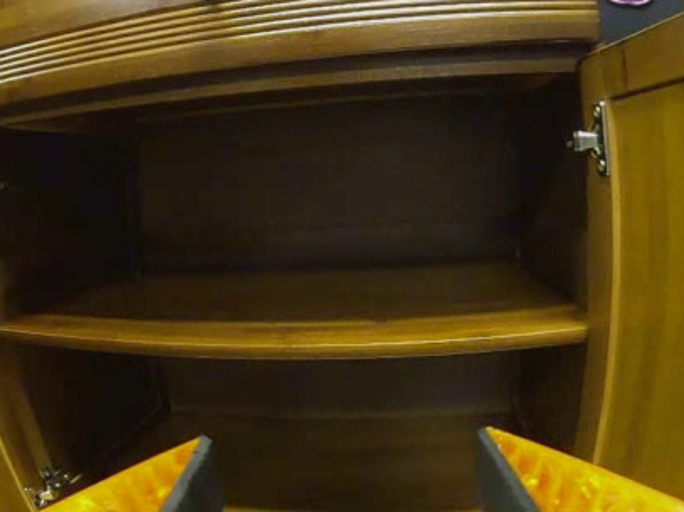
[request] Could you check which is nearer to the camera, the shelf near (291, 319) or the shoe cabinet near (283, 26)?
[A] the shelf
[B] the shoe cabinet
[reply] B
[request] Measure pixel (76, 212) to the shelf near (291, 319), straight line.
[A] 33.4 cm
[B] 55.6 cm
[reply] A
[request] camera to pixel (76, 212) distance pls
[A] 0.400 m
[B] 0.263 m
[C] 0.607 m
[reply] C
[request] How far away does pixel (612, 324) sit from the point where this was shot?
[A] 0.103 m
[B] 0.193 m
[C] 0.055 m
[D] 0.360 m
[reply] D
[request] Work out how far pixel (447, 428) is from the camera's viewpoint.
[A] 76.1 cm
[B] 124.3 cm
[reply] A
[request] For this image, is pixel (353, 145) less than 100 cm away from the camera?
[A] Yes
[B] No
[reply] A
